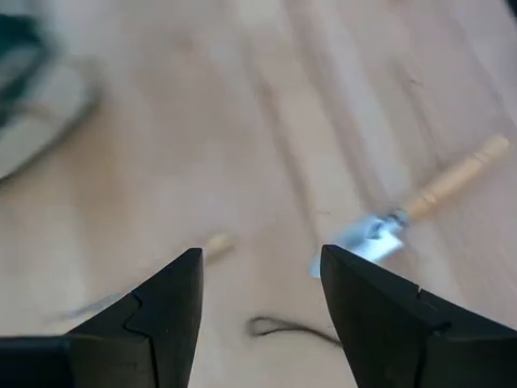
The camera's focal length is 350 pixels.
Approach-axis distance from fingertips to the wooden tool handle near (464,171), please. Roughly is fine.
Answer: roughly 166 mm
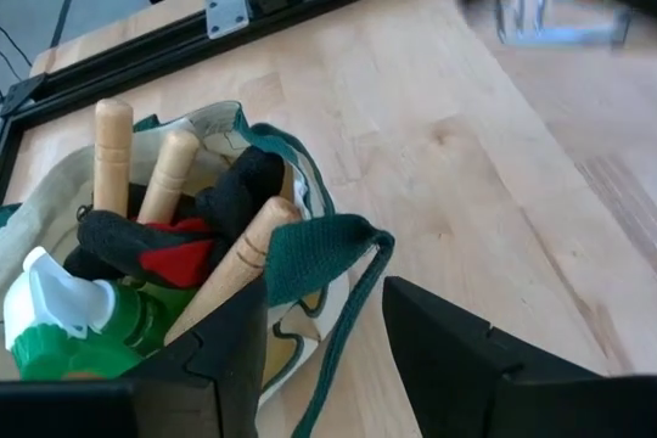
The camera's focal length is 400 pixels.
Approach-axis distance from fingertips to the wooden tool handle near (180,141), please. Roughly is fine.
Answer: roughly 78 mm
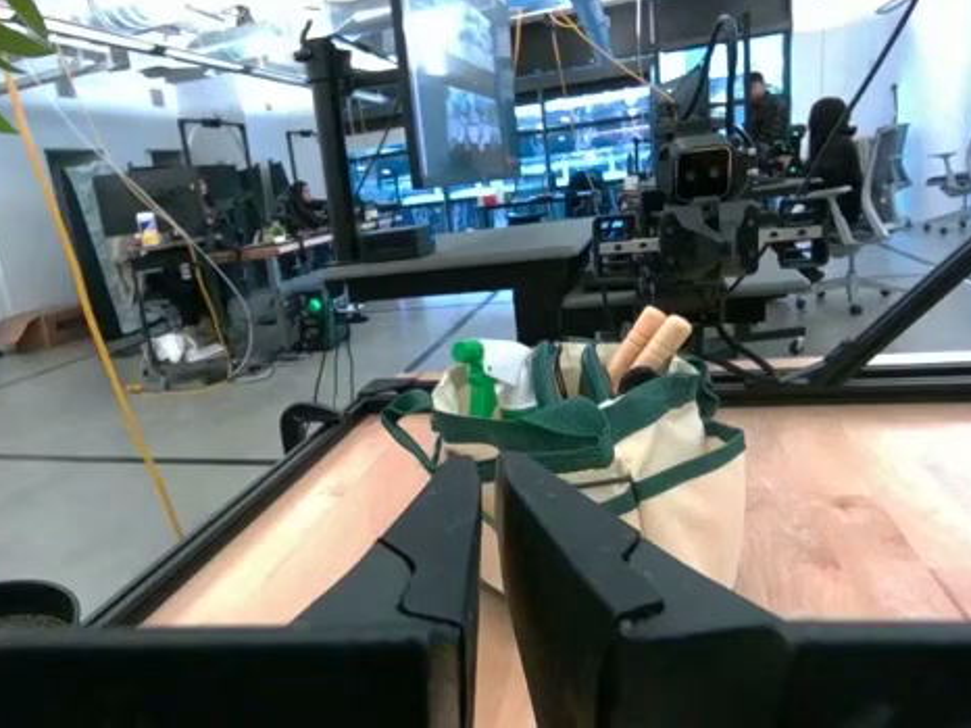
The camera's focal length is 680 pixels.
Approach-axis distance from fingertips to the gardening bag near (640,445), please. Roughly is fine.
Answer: roughly 195 mm
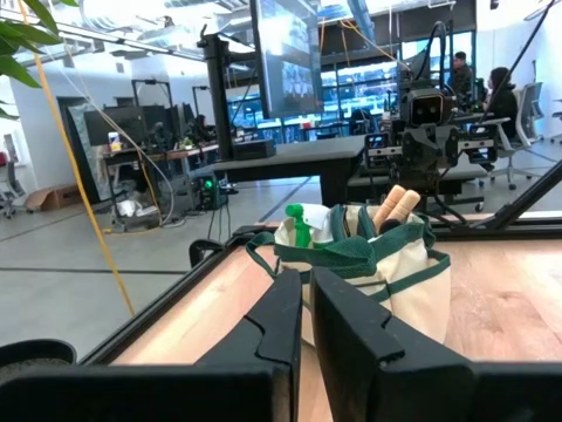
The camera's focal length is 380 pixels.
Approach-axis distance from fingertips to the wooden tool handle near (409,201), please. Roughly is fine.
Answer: roughly 310 mm
